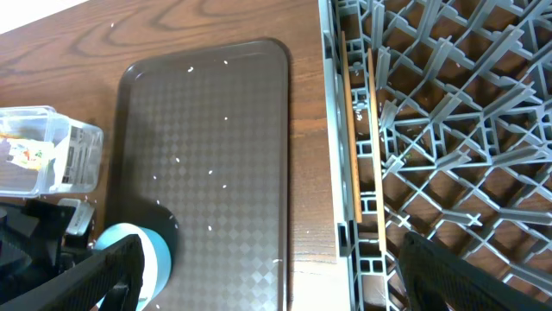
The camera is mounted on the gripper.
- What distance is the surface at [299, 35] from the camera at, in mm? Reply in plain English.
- Roughly 402 mm.
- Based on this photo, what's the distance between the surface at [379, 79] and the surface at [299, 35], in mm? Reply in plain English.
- Close to 144 mm.
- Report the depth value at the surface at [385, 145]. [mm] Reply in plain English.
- The depth is 329 mm.
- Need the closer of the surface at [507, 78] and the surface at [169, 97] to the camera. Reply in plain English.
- The surface at [507, 78].
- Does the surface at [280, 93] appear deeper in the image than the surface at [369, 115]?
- yes
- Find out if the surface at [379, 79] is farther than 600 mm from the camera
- no
